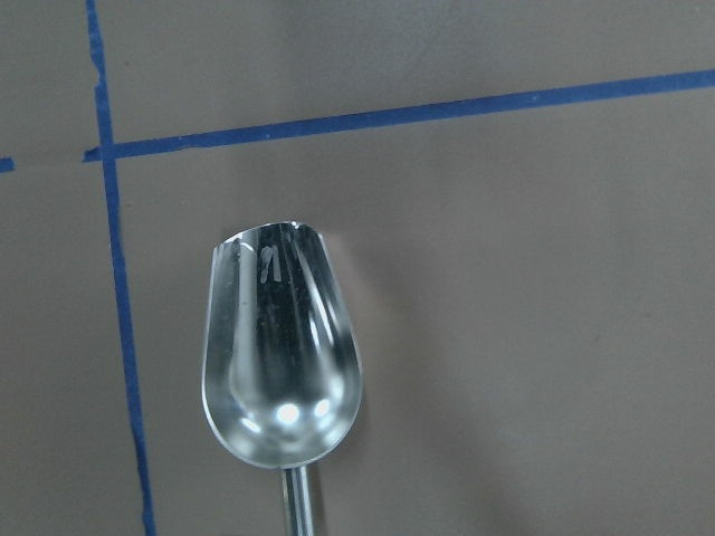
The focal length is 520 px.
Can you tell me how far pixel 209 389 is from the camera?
0.317m

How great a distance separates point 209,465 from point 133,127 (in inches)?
9.33

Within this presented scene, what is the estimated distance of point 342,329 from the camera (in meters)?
0.324

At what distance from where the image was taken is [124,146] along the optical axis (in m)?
0.352

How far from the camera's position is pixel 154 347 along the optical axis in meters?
0.358

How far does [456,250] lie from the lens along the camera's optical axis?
1.080 feet

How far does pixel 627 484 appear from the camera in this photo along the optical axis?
32.5 centimetres

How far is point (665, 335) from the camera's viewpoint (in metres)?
0.317

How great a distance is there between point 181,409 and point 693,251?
13.61 inches

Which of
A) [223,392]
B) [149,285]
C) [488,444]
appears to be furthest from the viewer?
[149,285]

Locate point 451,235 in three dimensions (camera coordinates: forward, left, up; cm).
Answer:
(32.9, -5.9, 2.0)

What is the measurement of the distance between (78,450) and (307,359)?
0.644ft

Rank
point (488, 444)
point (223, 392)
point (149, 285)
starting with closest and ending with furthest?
point (223, 392) < point (488, 444) < point (149, 285)

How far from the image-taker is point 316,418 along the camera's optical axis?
311 millimetres

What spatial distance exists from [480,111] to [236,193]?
0.547 ft

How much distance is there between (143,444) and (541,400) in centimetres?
27.2

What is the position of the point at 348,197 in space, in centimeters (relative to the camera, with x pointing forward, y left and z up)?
(33.6, 0.7, 4.5)

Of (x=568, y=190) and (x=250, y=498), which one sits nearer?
(x=568, y=190)

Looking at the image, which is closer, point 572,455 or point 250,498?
point 572,455

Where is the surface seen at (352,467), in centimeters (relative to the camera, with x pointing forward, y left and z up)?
(34.5, 0.4, -13.4)

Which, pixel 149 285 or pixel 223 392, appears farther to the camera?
pixel 149 285

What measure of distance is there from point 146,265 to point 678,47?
36.4 cm

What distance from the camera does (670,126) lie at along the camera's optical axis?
0.310m
